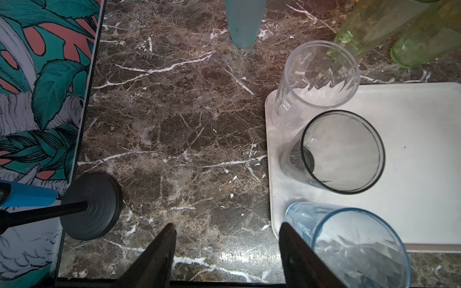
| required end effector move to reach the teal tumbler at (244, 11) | Right: 1.2 inches, up: 5.8 inches, forward: 11.2 inches |
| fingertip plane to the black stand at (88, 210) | 5.6 inches |
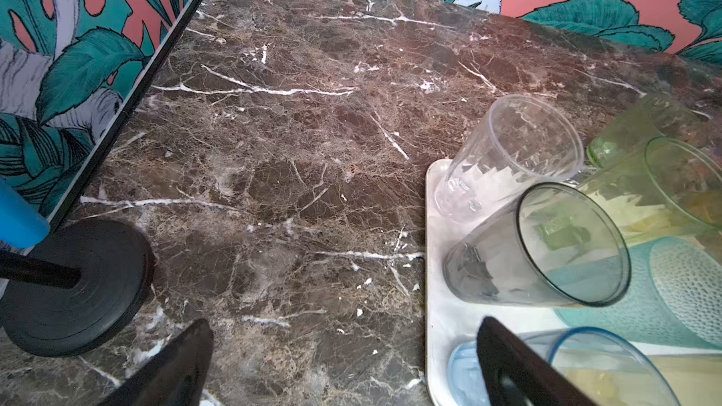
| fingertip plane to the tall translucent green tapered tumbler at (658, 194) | 5.2 inches |
